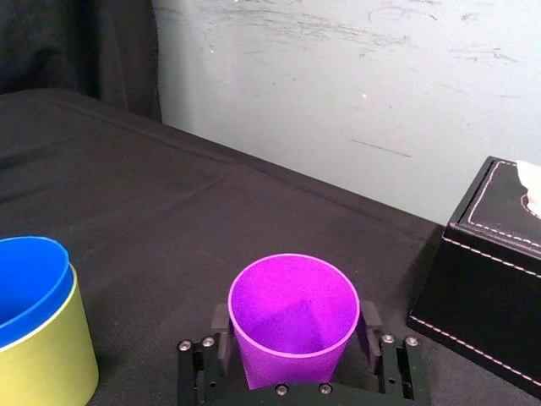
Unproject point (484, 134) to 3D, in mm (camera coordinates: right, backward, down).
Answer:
(327, -511, -114)

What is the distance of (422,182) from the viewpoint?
604mm

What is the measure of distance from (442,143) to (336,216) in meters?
0.314

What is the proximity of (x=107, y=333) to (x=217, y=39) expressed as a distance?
71.4 cm

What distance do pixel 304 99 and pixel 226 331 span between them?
0.605m

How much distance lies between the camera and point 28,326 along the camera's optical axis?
13.8 centimetres

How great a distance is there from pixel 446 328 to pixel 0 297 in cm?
27.2

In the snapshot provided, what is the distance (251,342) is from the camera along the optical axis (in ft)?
0.488

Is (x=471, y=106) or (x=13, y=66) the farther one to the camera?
(x=13, y=66)

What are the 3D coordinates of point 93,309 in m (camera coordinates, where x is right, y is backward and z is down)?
(-0.136, -0.250, 0.076)

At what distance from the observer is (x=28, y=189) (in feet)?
1.266

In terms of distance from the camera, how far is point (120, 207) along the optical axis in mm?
361

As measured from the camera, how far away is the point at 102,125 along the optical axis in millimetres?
556

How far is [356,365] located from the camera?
0.220 m

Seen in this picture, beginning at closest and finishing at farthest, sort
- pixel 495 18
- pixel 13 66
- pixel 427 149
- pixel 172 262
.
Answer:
1. pixel 172 262
2. pixel 495 18
3. pixel 427 149
4. pixel 13 66

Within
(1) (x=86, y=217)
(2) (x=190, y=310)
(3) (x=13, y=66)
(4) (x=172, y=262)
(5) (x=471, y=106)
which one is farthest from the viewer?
(3) (x=13, y=66)

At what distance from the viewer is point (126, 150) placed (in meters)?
0.479

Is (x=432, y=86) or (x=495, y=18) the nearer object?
(x=495, y=18)

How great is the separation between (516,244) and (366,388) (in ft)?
0.401

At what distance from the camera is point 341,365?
8.64 inches

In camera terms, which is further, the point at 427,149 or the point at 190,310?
the point at 427,149

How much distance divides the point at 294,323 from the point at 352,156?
1.689ft

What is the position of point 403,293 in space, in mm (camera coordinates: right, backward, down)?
(107, -272, 70)
